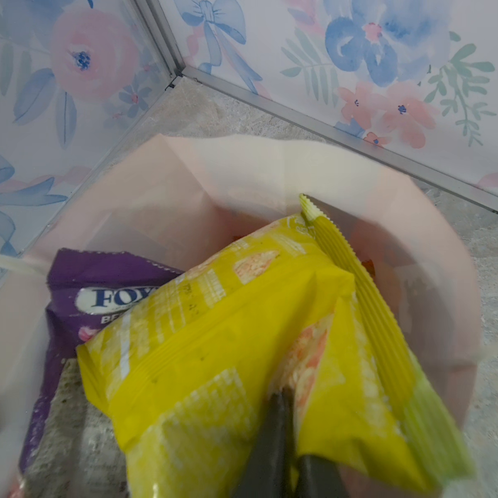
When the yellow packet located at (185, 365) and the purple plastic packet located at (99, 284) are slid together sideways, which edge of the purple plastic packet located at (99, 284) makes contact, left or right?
right
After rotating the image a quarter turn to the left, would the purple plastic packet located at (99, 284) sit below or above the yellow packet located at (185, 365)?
below
